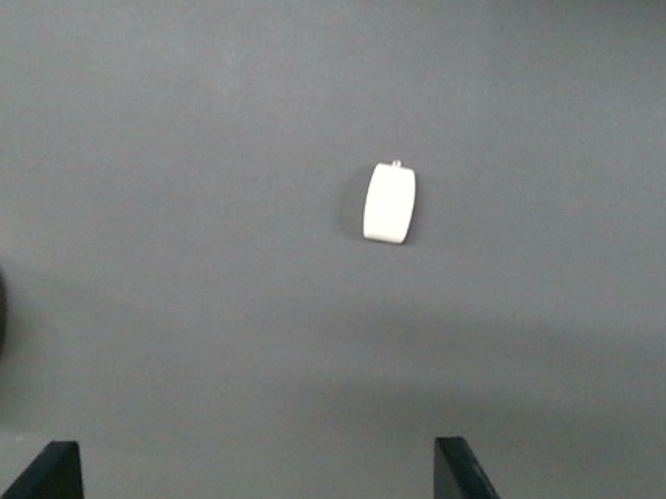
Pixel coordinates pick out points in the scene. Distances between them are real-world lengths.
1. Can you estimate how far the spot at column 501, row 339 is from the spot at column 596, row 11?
28.2 cm.
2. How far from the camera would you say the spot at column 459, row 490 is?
12.6 cm.
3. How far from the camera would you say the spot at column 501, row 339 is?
54.1 cm.
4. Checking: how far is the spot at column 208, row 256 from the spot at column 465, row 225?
22.7 cm.
